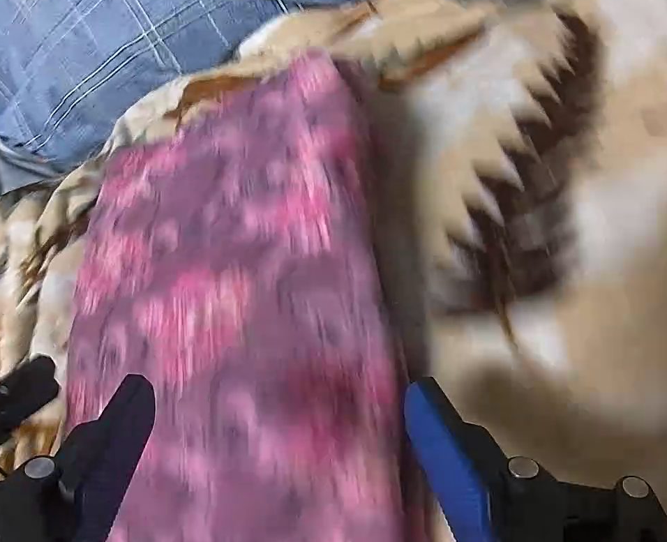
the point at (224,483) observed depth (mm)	146
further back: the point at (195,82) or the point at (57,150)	point at (57,150)
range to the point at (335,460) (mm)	136
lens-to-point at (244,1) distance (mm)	330
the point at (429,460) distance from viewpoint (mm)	98
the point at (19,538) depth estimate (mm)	46
